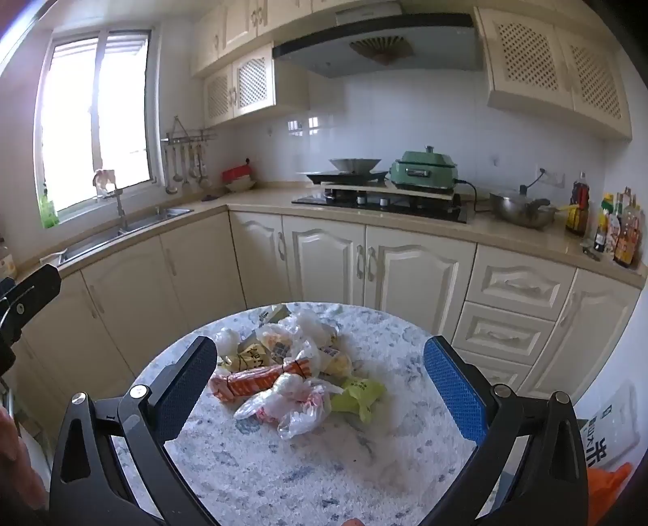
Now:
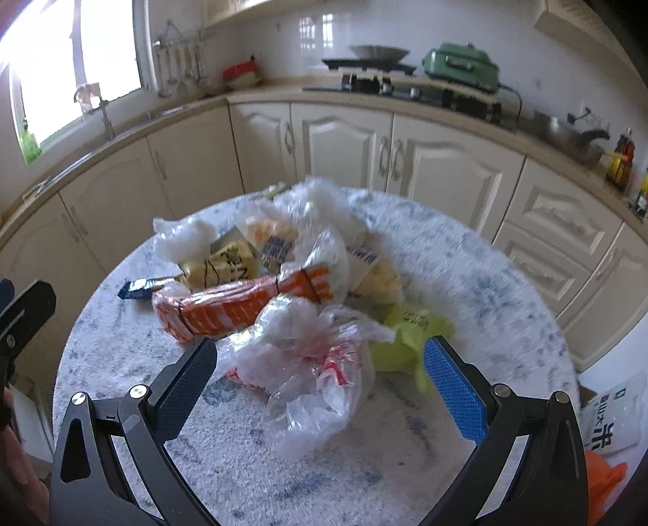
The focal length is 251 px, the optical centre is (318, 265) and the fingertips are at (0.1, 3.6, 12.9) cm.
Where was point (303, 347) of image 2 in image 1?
[297, 396]
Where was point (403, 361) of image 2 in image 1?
[352, 405]
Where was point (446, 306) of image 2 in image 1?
[384, 377]
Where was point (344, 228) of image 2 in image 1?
[319, 336]
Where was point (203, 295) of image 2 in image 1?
[241, 374]
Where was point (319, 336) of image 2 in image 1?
[304, 391]
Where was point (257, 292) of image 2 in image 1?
[272, 372]
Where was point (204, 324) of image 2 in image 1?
[242, 389]
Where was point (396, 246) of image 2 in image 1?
[355, 343]
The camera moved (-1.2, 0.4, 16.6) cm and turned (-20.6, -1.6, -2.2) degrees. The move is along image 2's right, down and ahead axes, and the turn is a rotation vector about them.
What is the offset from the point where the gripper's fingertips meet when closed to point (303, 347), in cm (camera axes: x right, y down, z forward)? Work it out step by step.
Match in image 1: (297, 396)
Lens distortion: too large to triangulate
Depth by eye ~ 13.4 cm
Right of the camera ~ -0.8 cm
Down from the camera ~ 4.6 cm
Offset = (right, down, depth) - fingertips = (-0.8, 4.6, 13.4) - (0.1, 3.6, 12.9) = (-0.9, 1.0, 0.5) cm
Between the fingers? maybe
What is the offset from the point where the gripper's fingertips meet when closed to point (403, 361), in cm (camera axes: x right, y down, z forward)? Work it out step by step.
Match in image 1: (352, 405)
Lens distortion: too large to triangulate
Depth by eye ~ 15.7 cm
Right of the camera ~ 5.9 cm
Down from the camera ~ 6.7 cm
Offset = (right, down, depth) - fingertips = (5.9, 6.7, 15.7) - (0.1, 3.6, 12.9) = (5.8, 3.1, 2.8) cm
Between the fingers? no
